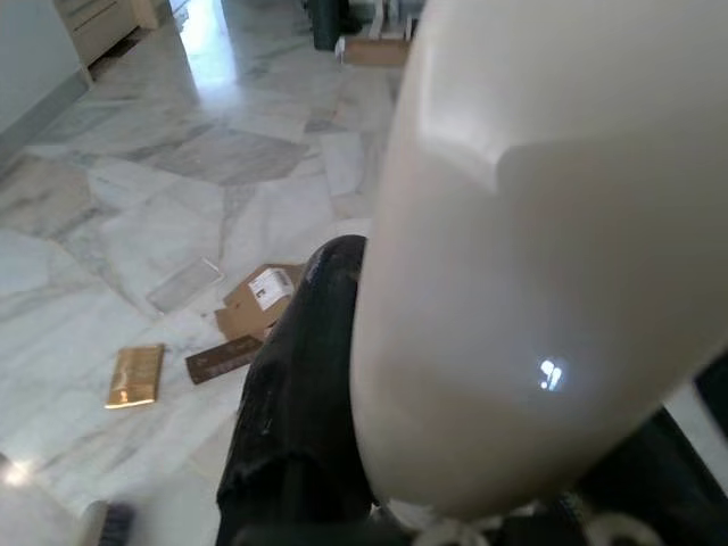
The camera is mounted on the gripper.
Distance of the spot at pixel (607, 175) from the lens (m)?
0.057
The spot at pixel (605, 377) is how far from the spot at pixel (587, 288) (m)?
0.013
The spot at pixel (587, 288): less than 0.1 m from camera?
yes
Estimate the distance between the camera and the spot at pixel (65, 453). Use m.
0.828
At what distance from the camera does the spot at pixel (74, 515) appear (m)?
0.758
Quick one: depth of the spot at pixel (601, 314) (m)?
0.061
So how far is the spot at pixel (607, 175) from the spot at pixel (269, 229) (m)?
1.204
